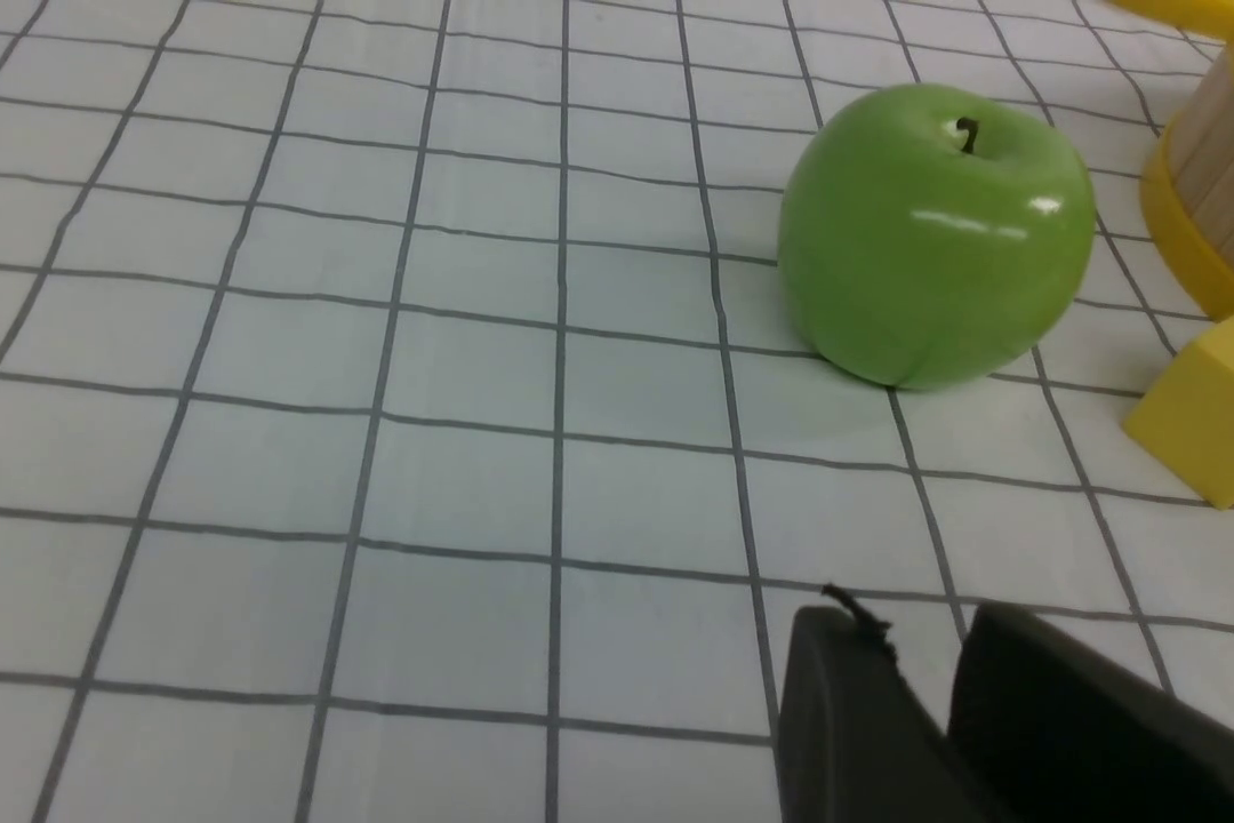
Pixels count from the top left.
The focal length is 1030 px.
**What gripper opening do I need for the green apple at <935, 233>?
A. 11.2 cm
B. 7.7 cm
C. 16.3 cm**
B. 7.7 cm

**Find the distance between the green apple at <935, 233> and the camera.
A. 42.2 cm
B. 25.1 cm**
B. 25.1 cm

